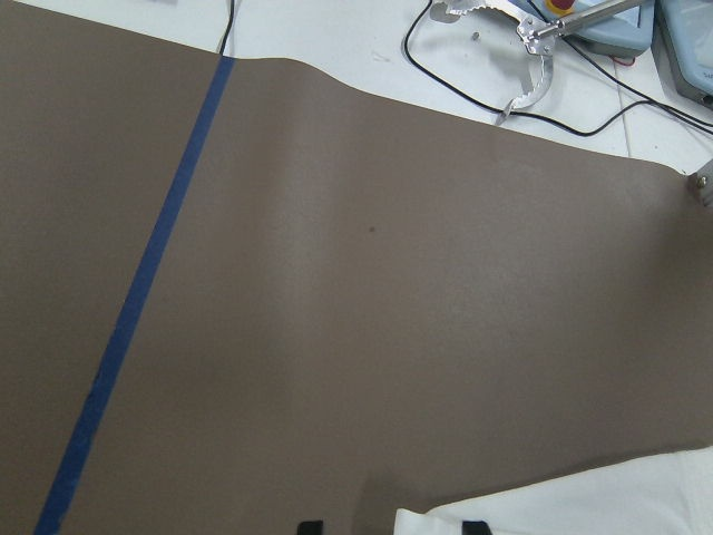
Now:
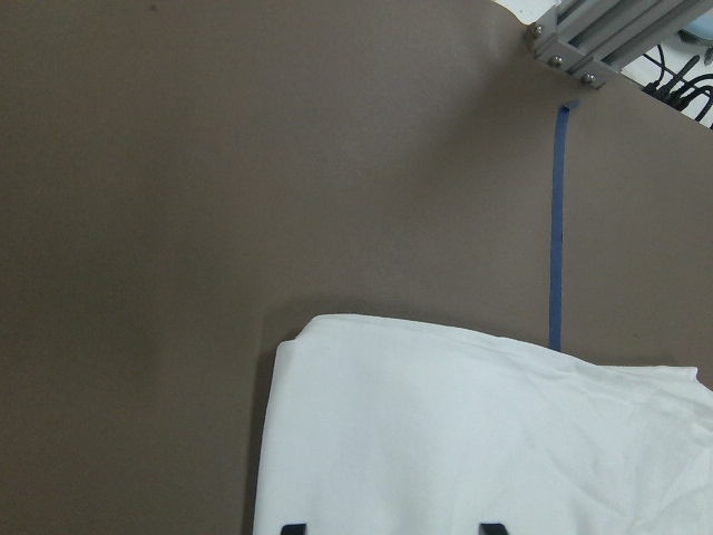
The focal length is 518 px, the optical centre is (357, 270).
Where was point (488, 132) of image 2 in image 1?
[677, 284]
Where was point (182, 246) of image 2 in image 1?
[428, 435]
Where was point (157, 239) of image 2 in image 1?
[407, 430]
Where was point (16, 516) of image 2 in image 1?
out of view
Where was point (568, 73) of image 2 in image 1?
out of view
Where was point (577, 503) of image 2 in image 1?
out of view
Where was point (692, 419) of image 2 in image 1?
out of view
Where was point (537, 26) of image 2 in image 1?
[700, 176]
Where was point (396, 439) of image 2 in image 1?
out of view
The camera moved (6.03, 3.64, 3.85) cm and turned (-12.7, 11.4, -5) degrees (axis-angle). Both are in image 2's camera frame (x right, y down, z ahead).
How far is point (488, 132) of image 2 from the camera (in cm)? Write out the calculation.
In image 1: (677, 284)
Lens distortion: small
Corrected for the turn = (677, 284) rotated by (12.7, -11.4, 5) degrees = (554, 193)
Shift in x = 554 - 488 = 66 px
Pixels from centre = 554 - 357 = 197 px
Depth = (focal length * move right - pixels from centre * move ahead) / shift = (518 * 6.03 - 197 * 3.85) / 66 = (3123.54 - 758.45) / 66 = 2365.09 / 66 = 35.8 cm
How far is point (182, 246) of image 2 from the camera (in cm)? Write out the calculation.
In image 1: (428, 435)
Lens distortion: small
Corrected for the turn = (428, 435) rotated by (12.7, -11.4, 5) degrees = (314, 315)
Shift in x = 314 - 182 = 132 px
Pixels from centre = 314 - 357 = -43 px
Depth = (focal length * move right - pixels from centre * move ahead) / shift = (518 * 6.03 - (-43) * 3.85) / 132 = (3123.54 - (-165.55)) / 132 = 3289.09 / 132 = 24.9 cm
